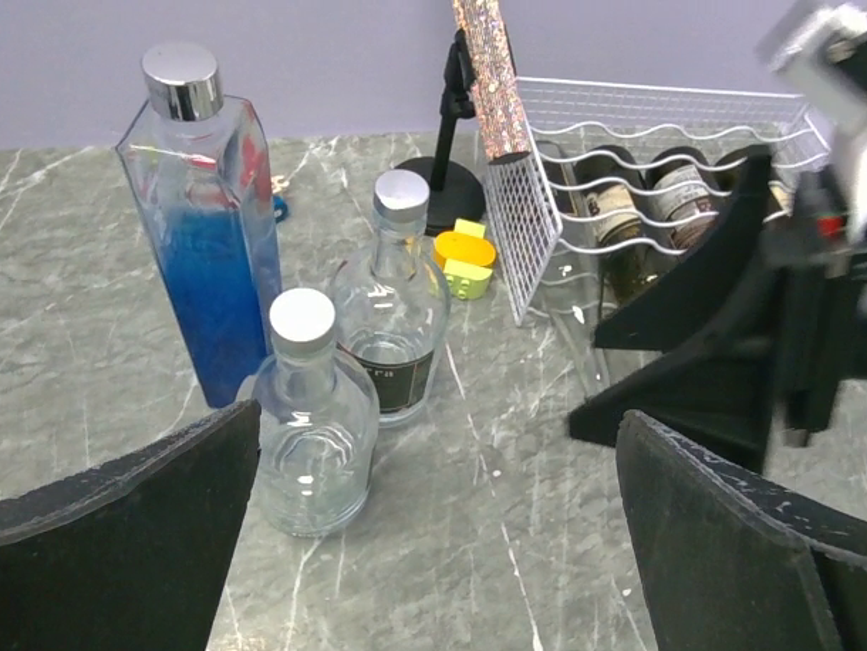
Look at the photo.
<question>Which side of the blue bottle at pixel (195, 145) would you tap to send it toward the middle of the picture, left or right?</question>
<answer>left</answer>
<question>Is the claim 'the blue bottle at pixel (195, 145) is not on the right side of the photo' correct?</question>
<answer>yes</answer>
